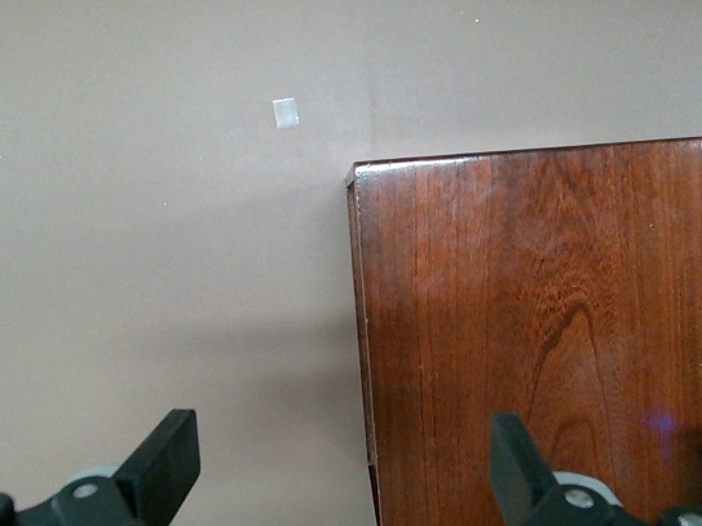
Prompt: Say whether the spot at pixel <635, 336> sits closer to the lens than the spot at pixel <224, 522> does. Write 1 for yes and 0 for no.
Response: 1

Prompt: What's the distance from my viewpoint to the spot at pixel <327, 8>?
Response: ~53.4cm

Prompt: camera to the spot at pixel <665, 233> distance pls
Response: ~36.7cm

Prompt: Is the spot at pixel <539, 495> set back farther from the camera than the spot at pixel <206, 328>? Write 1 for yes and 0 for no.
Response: 0

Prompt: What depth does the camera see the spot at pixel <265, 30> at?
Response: ~53.3cm

